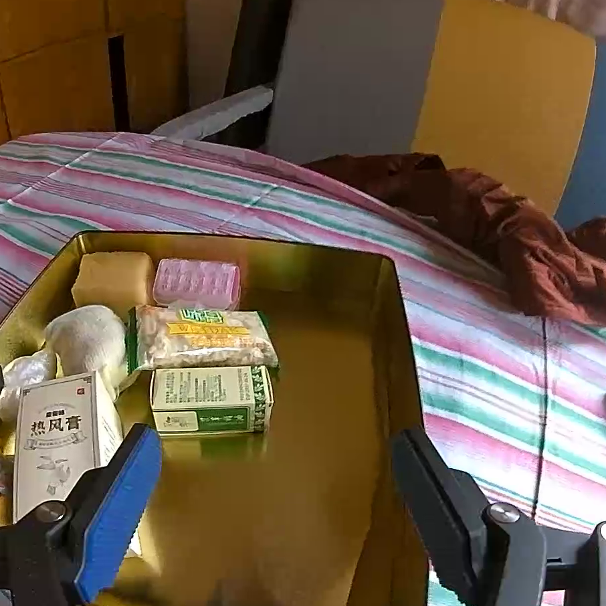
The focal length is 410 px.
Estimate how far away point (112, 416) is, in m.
0.212
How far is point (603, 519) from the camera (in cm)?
20.1
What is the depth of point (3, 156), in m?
0.600
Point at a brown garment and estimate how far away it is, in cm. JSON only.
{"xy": [540, 245], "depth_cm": 33.9}
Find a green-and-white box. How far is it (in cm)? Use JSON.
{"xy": [212, 400], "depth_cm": 22.9}
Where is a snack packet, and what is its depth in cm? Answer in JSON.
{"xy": [202, 336], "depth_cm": 26.2}
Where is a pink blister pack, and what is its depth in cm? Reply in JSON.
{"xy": [196, 282], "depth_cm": 31.0}
